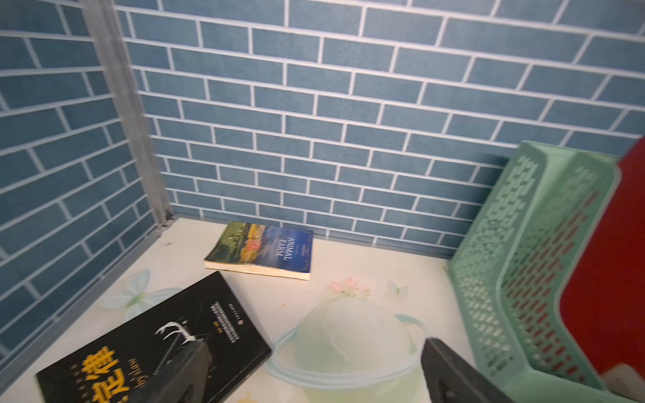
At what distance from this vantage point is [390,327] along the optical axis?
0.400 m

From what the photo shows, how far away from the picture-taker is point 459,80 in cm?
40.4

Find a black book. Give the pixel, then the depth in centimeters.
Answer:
(138, 349), 28.1 centimeters

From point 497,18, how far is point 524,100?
5.66 inches

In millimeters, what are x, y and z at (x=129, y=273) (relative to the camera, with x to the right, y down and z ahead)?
(-351, 101, 427)

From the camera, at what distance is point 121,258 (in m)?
0.499

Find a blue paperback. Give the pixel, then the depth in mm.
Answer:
(262, 249), 488 mm

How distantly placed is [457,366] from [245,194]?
522 mm

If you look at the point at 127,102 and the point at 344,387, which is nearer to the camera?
the point at 344,387

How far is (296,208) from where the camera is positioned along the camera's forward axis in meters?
0.548

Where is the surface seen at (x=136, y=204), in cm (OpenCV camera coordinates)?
(-41.0, -2.5, 51.7)

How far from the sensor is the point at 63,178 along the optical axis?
395 millimetres

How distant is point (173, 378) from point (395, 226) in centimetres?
55.4

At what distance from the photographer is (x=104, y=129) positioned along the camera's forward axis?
0.432m

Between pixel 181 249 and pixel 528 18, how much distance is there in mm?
728

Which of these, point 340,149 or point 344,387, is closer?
point 344,387

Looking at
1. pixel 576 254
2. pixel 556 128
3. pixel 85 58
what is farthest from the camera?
pixel 556 128

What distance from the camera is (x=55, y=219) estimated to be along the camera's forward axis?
1.291 ft

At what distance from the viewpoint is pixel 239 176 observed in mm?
519
